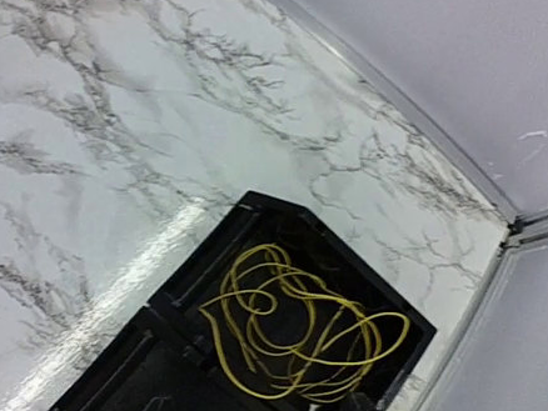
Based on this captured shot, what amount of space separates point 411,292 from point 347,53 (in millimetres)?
260

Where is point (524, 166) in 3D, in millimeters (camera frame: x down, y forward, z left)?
(-42, 423, -279)

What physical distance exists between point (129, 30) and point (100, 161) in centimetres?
14.0

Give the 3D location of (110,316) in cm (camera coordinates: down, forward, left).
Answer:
(8.8, 31.6, 12.8)

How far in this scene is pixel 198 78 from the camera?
1.277 ft

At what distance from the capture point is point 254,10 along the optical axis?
429 millimetres

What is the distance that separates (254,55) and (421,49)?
171 mm

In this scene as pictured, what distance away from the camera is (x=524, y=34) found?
1.035ft

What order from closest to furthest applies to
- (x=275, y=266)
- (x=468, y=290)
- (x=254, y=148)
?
(x=275, y=266) → (x=254, y=148) → (x=468, y=290)

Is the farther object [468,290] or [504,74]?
[468,290]

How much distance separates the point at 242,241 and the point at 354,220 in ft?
0.406

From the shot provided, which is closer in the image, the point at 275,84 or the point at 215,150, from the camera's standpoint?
the point at 215,150

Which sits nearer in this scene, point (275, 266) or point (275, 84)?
point (275, 266)

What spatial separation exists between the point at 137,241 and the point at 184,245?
0.129ft

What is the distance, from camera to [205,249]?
31.8 centimetres

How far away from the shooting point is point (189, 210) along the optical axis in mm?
356

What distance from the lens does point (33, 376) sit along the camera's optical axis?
0.285 meters

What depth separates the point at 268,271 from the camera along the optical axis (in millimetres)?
355

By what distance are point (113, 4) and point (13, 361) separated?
0.349 m

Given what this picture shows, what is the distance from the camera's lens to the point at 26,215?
316mm

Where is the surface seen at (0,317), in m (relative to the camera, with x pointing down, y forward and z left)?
(0.091, 0.289, 0.217)

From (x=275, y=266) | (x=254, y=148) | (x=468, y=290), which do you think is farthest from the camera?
(x=468, y=290)

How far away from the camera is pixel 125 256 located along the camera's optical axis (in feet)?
1.087
